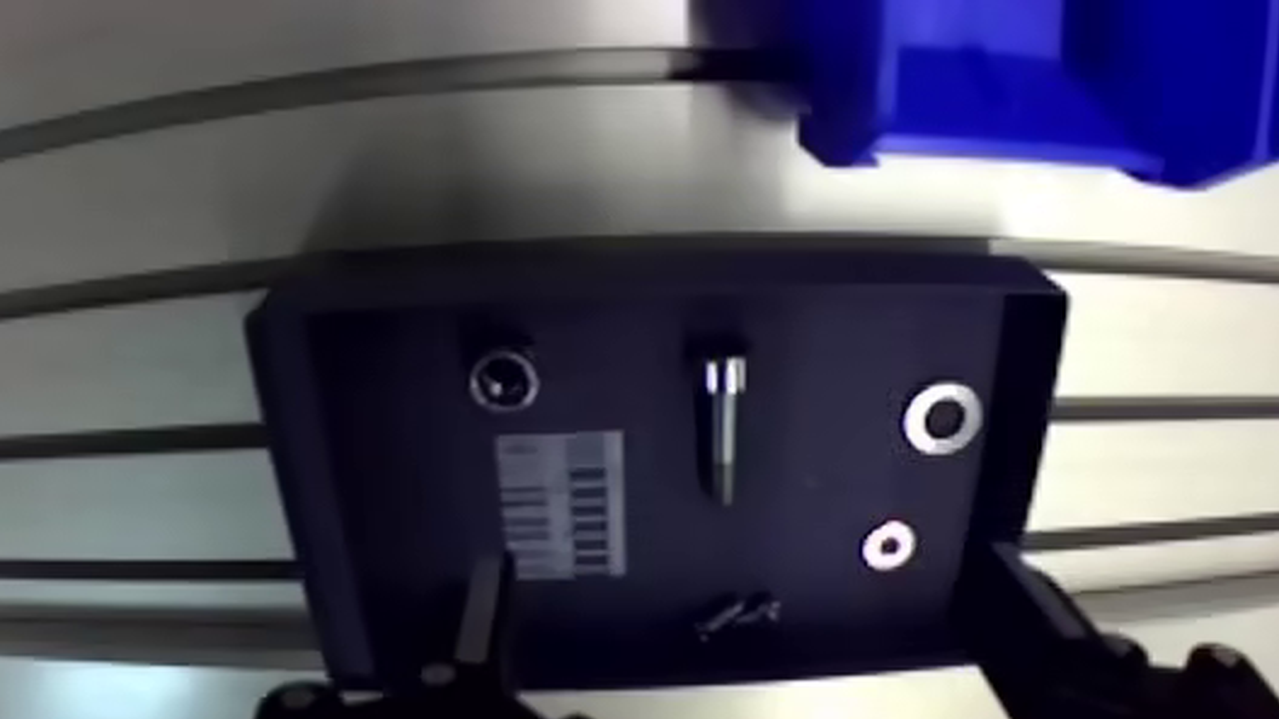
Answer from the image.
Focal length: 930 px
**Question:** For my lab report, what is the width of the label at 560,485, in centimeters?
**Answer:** About 3.5 cm, judging by the image.

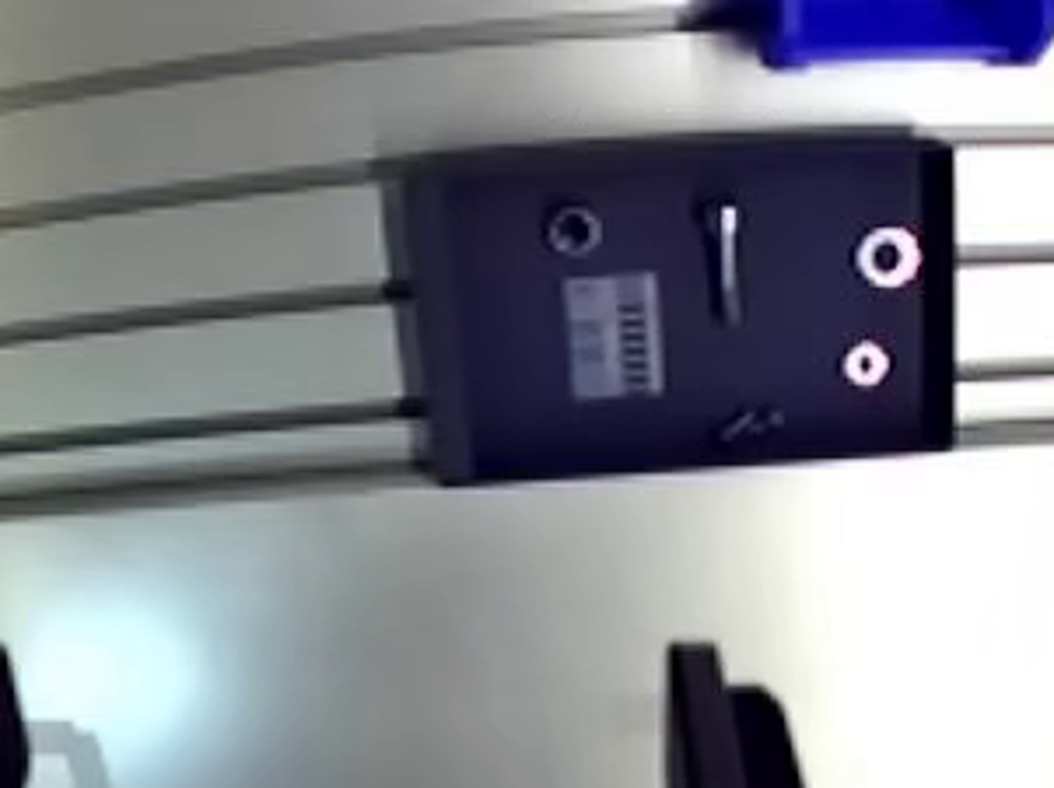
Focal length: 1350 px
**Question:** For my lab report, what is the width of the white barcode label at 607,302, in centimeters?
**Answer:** About 3.6 cm, judging by the image.

